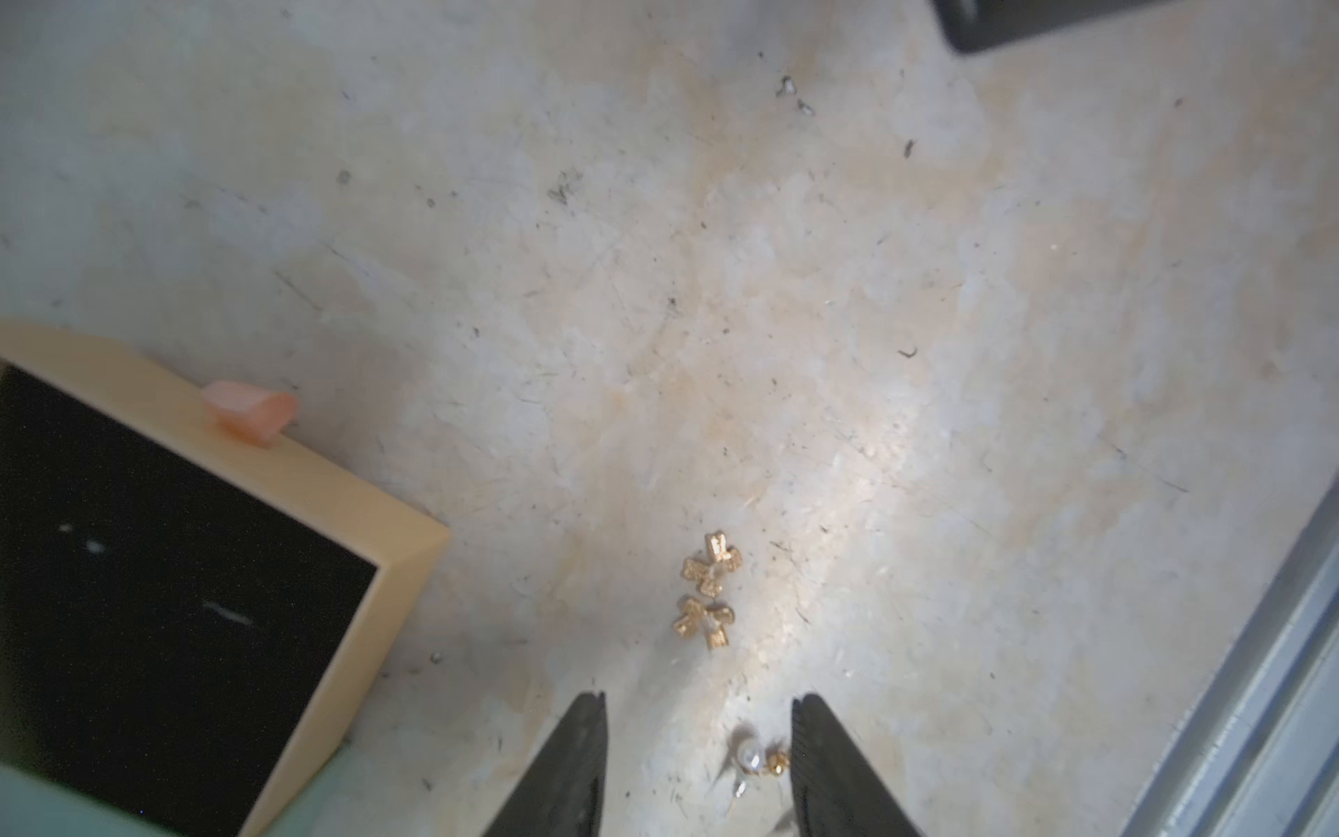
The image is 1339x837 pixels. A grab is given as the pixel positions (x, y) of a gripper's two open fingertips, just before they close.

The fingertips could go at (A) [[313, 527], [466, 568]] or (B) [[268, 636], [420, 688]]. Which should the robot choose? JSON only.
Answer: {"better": "B", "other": "slips"}

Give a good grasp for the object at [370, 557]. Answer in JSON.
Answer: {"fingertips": [[270, 639], [421, 680]]}

